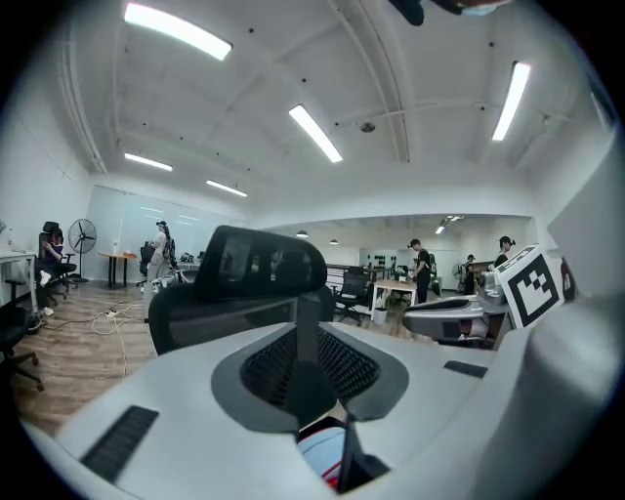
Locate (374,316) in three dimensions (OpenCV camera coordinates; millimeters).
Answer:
(1280, 1338, 2669)

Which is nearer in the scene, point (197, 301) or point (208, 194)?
point (197, 301)

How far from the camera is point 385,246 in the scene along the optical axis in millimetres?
5667

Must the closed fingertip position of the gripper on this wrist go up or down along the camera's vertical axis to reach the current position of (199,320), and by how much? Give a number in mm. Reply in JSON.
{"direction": "down", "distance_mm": 94}

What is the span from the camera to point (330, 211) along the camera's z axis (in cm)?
379.7

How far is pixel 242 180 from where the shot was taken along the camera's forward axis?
4564 millimetres

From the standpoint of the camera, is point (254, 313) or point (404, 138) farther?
point (404, 138)

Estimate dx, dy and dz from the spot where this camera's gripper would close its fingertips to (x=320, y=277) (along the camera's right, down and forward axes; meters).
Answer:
(0.024, 0.033, 0.345)

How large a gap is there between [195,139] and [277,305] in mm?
4536

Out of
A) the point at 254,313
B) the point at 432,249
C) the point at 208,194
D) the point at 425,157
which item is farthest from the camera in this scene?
the point at 432,249

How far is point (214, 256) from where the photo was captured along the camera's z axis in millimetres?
268

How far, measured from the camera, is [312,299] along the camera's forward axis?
1.578 ft

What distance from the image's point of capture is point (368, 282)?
303.9cm

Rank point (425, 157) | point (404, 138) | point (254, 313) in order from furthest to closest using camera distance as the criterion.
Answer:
point (425, 157), point (404, 138), point (254, 313)

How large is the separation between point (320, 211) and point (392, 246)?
352.0cm

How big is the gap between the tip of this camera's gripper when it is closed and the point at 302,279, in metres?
0.331

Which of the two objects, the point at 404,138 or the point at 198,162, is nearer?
the point at 404,138

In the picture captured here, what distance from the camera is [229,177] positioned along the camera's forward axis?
170.58 inches

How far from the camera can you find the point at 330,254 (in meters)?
6.229

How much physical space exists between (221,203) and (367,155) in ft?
15.777

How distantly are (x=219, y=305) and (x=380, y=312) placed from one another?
2.964 metres

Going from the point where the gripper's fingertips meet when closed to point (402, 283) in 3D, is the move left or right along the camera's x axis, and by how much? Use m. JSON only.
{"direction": "right", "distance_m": 1.941}

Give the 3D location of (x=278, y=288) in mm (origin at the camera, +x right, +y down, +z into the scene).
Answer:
(-89, 107, 399)

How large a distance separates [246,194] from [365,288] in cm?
409.1

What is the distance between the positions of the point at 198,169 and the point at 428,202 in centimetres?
630.2

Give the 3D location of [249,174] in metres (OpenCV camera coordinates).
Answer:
(-2.008, -2.508, 4.338)

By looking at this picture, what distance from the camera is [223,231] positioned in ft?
0.979
